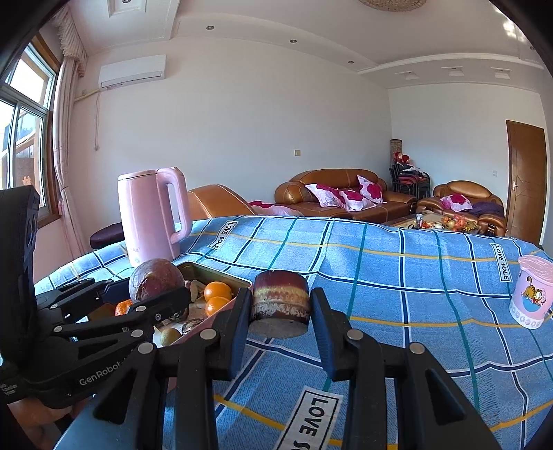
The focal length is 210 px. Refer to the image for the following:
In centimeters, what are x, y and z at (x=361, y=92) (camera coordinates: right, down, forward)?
(151.6, -269.2, 303.4)

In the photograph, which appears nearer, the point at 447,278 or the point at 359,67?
the point at 447,278

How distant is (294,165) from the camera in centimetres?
275.2

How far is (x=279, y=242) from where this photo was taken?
1.423 feet

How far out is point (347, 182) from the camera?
2848 mm

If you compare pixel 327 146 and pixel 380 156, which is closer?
pixel 327 146

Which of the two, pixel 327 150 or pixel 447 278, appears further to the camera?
pixel 327 150

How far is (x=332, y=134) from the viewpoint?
294.2cm

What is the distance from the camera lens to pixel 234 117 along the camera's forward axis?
2.18 metres

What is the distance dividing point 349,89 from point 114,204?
154.00 inches

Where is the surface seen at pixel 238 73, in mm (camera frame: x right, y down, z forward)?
(-498, -2047, 2029)

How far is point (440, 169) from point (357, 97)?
2026mm

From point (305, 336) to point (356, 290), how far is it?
11.5 centimetres

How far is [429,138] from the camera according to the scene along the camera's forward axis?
2980 mm

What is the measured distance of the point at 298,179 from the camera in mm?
2641

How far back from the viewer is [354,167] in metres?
3.29

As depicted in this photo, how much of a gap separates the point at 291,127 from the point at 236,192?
1158 millimetres

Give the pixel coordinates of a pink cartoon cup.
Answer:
(532, 291)
